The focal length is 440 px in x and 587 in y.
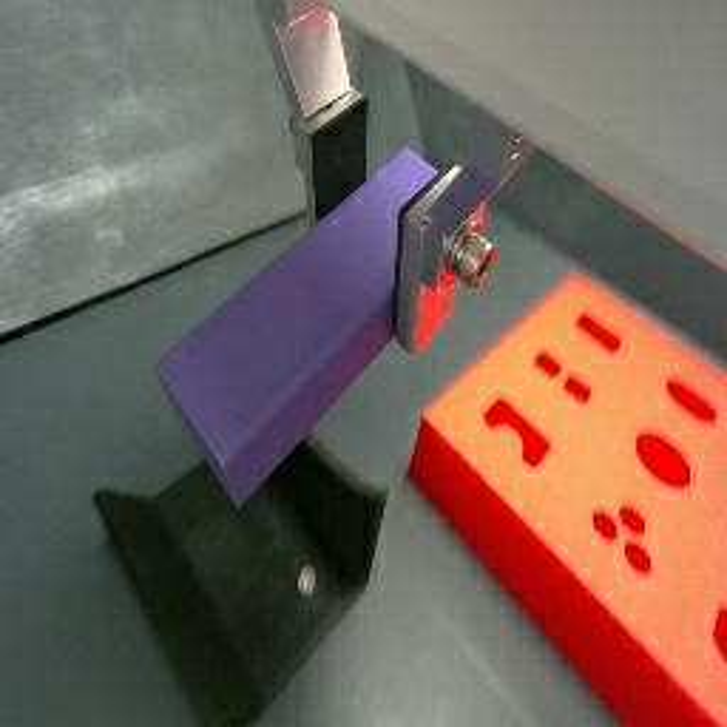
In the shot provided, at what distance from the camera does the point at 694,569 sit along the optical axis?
0.251 m

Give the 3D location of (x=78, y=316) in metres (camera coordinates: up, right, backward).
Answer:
(0.030, -0.234, -0.370)

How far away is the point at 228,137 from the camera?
1.517ft

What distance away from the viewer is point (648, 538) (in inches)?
10.17

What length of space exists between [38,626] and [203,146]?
343 mm

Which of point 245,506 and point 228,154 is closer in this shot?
point 245,506

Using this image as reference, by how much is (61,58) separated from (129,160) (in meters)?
0.080

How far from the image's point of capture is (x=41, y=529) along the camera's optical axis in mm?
265

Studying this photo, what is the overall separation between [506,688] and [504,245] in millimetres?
390

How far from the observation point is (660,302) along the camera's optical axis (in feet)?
1.584

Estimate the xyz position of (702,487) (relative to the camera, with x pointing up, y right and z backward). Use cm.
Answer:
(-6.1, 22.7, -28.7)

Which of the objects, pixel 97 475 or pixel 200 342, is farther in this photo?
pixel 97 475

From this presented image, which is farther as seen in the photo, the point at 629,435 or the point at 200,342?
the point at 629,435

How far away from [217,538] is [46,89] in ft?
1.075

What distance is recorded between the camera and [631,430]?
1.015 feet

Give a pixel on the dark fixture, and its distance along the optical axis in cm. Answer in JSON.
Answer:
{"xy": [245, 558], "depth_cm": 26.5}

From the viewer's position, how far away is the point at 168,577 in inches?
9.26

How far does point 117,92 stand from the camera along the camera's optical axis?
15.94 inches
